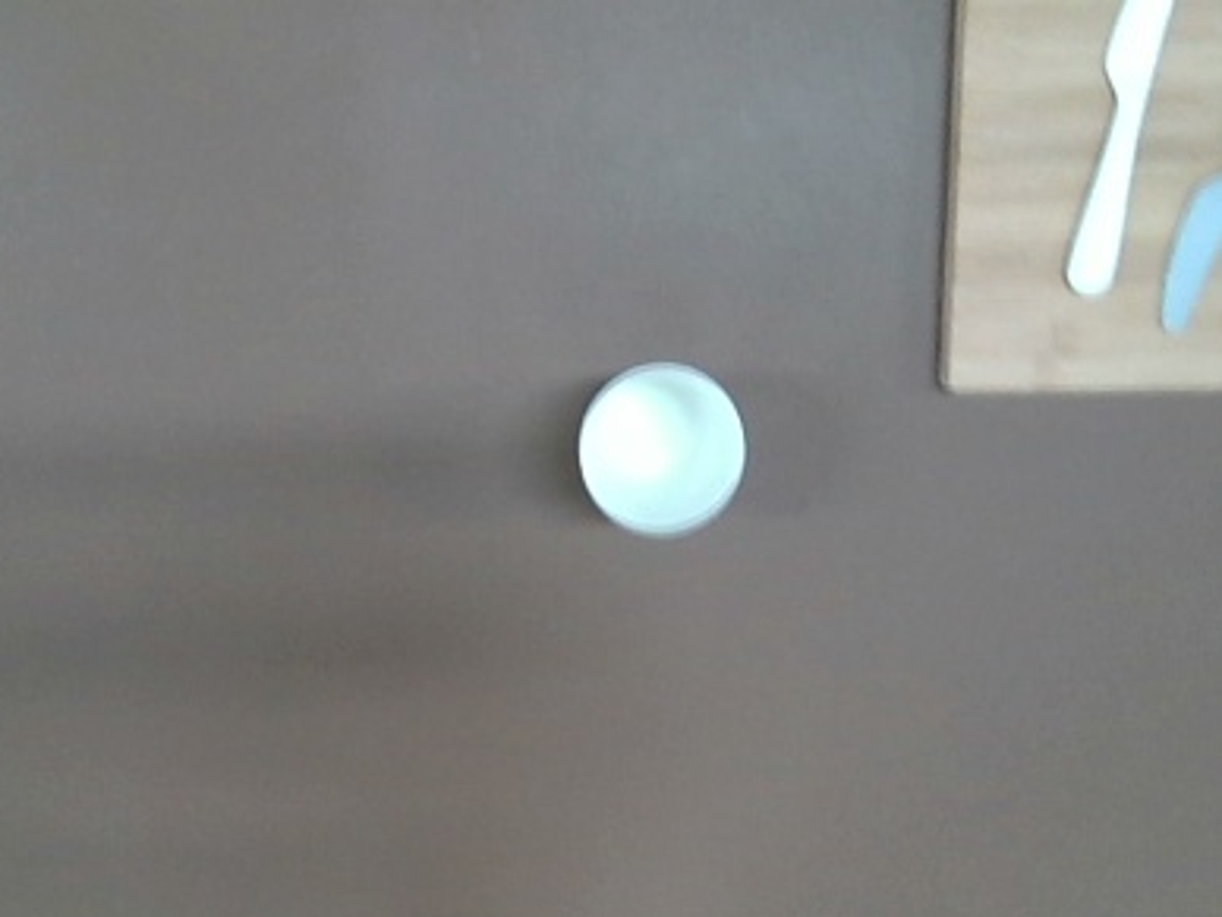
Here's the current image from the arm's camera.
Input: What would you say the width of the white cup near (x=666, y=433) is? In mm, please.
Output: 79
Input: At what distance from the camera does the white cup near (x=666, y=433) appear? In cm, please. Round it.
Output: 60
